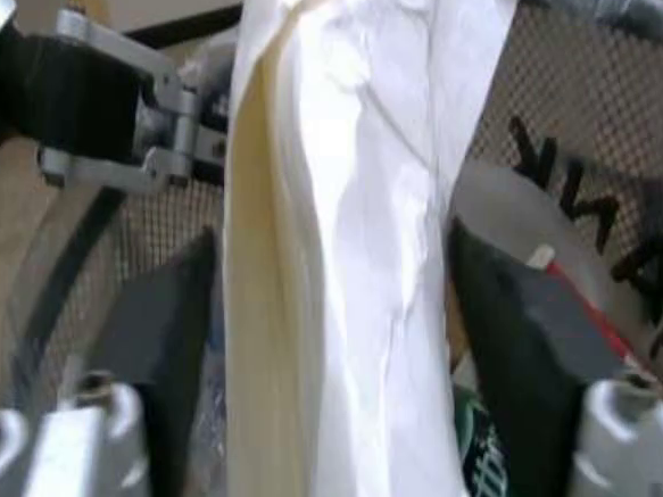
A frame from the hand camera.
Q: What depth does the camera see the spot at (0, 222) at?
A: approx. 1000 mm
Q: More than 100 mm between the camera and the spot at (56, 112)?
A: yes
Q: At what distance from the camera does the spot at (36, 192) appear?
A: approx. 1060 mm
